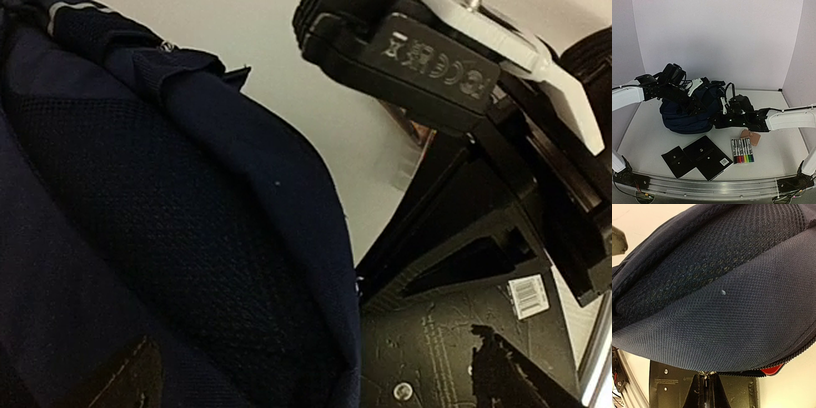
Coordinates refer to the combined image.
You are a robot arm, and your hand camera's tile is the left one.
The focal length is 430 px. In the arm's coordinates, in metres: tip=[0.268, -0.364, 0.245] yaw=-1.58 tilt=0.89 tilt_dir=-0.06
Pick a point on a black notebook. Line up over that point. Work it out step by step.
Black notebook: pixel (459, 363)
Where the gripper would land: (307, 341)
Gap right in the picture ≈ 0.119 m
Gap up in the picture ≈ -0.023 m
Picture right, in the arm's axes = (cos(yaw), sin(yaw)) = (cos(-1.58), sin(-1.58)) = (-0.009, -1.000)
Picture up, in the arm's axes = (-sin(yaw), cos(yaw)) = (1.000, -0.009)
Move = gap right · picture right + gap up · picture up = 0.119 · (-0.009, -1.000) + (-0.023) · (1.000, -0.009) = (-0.024, -0.119) m
Target = tip + move = (0.268, -0.364) + (-0.024, -0.119) = (0.244, -0.483) m
Length of the move = √((-0.024)² + (-0.119)²) = 0.121 m
Lined up to begin with (within 0.02 m)? 0.121 ≥ 0.02, so no
